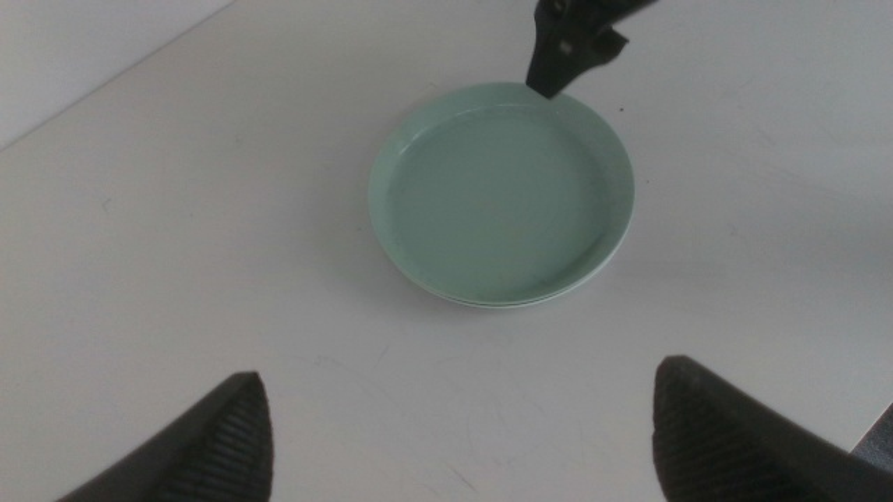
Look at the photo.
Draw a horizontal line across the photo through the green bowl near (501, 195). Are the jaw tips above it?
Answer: no
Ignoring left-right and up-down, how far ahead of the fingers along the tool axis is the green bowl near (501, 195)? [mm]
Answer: 355
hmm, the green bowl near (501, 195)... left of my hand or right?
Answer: right
